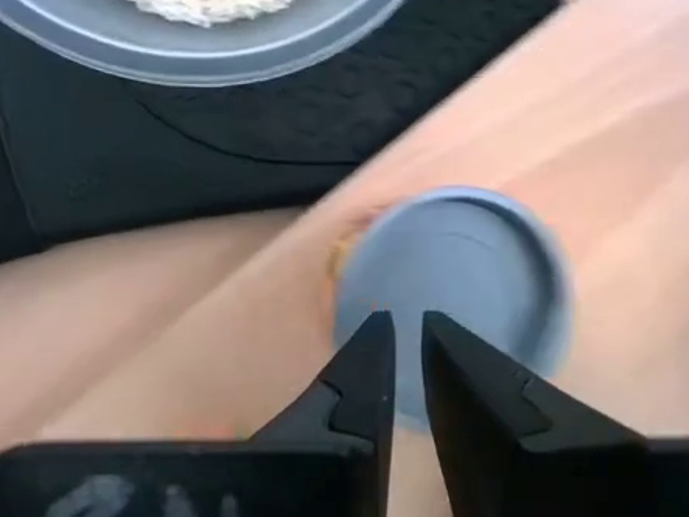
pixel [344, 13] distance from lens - 5.4 in.
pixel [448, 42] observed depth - 7.6 in.
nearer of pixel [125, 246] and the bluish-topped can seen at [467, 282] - The bluish-topped can seen at [467, 282].
